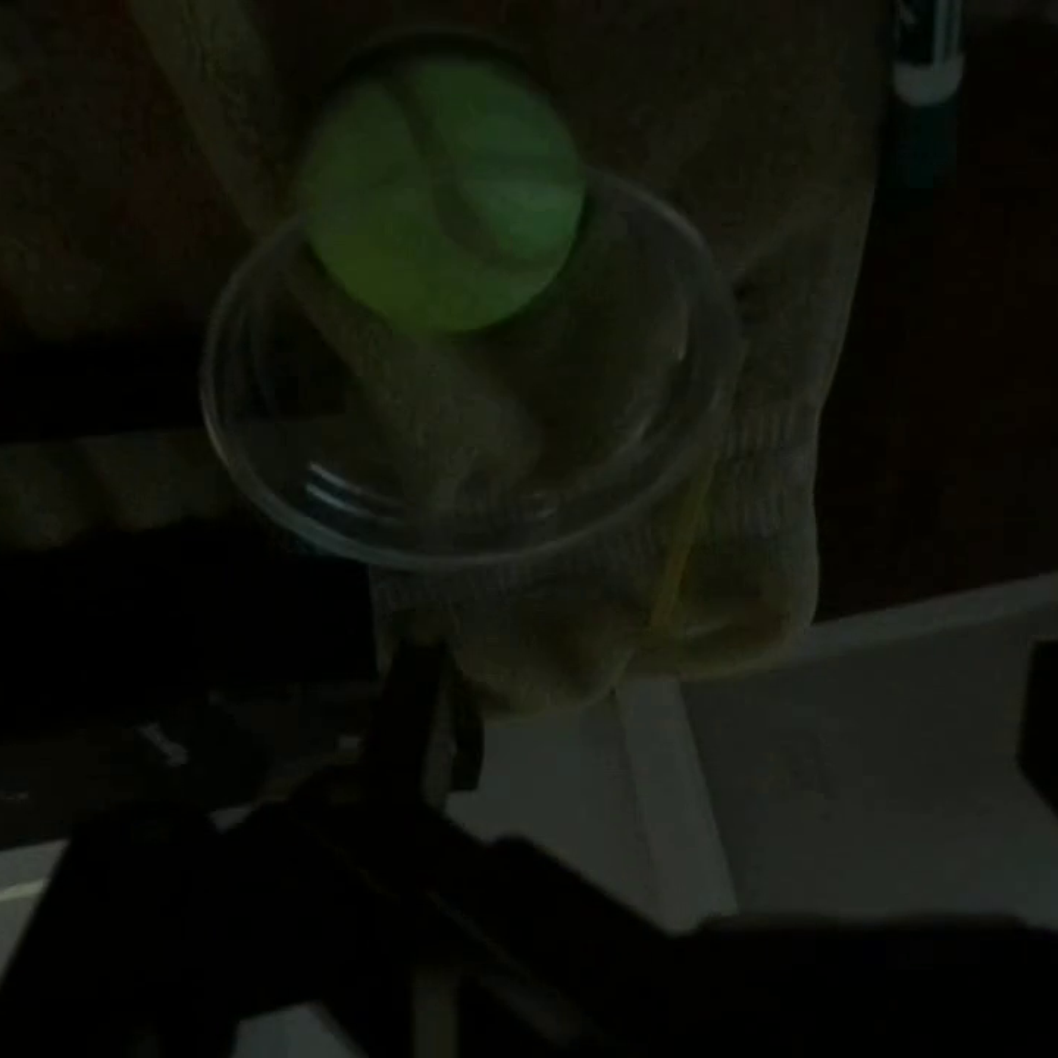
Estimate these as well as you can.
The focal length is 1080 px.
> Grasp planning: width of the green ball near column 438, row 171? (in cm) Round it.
Somewhere near 6 cm.
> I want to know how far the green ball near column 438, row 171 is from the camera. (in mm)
Roughly 212 mm from the viewpoint.
